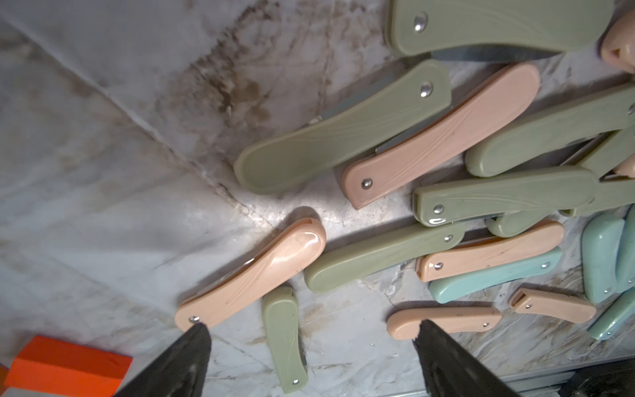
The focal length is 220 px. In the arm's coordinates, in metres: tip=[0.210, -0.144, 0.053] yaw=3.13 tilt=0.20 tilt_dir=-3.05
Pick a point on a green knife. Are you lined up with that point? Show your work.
Green knife: pixel (284, 340)
Going straight down, the gripper lands at: (301, 274)
Gap right in the image ≈ -0.012 m
Gap up in the image ≈ -0.050 m
Image right, in the arm's axes = (cos(yaw), sin(yaw)) = (cos(3.13), sin(3.13)) = (-1.000, 0.012)
Image up, in the arm's axes = (-sin(yaw), cos(yaw)) = (-0.012, -1.000)
Move = gap right × image right + gap up × image up = -0.012 × (-1.000, 0.012) + (-0.050) × (-0.012, -1.000) = (0.013, 0.050) m
Target = tip + move = (0.210, -0.144) + (0.013, 0.050) = (0.223, -0.094) m
Length of the move = √(0.013² + 0.050²) = 0.052 m
Lined up (within 0.02 m)? 0.052 ≥ 0.02, so no
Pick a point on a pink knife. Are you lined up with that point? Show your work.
Pink knife: pixel (250, 272)
Going straight down, the gripper lands at: (301, 274)
Gap right in the image ≈ -0.027 m
Gap up in the image ≈ 0.007 m
Image right, in the arm's axes = (cos(yaw), sin(yaw)) = (cos(3.13), sin(3.13)) = (-1.000, 0.012)
Image up, in the arm's axes = (-sin(yaw), cos(yaw)) = (-0.012, -1.000)
Move = gap right × image right + gap up × image up = -0.027 × (-1.000, 0.012) + 0.007 × (-0.012, -1.000) = (0.027, -0.007) m
Target = tip + move = (0.210, -0.144) + (0.027, -0.007) = (0.237, -0.151) m
Length of the move = √(0.027² + (-0.007)²) = 0.028 m
Lined up (within 0.02 m)? 0.028 ≥ 0.02, so no
